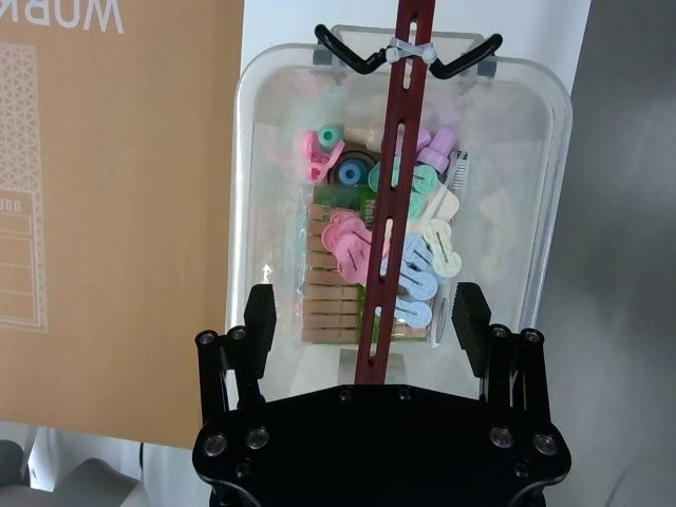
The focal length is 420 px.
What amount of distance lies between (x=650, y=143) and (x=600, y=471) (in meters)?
0.898

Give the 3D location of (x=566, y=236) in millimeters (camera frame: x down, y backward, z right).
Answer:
(-45, -1003, 562)

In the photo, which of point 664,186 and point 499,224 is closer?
point 499,224

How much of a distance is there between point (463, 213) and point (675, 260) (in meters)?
0.932

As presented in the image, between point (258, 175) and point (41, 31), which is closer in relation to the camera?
point (258, 175)

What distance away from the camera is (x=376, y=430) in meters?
0.111

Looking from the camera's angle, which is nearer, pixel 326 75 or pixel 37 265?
pixel 326 75

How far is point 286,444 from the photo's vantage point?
4.24 inches

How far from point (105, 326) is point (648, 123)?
114.9 centimetres

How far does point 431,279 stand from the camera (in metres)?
0.374

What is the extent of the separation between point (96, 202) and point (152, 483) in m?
0.528

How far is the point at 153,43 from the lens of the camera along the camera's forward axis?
1.414 feet

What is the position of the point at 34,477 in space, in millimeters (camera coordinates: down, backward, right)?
(353, -650, -477)

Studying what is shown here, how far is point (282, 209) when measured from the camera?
1.284 ft

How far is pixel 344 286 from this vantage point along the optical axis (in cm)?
39.6

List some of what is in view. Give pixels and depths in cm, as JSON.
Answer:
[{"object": "basket", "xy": [242, 137], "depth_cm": 25.1}]

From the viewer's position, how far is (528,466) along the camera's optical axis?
0.333 ft

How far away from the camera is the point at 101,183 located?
0.467 meters
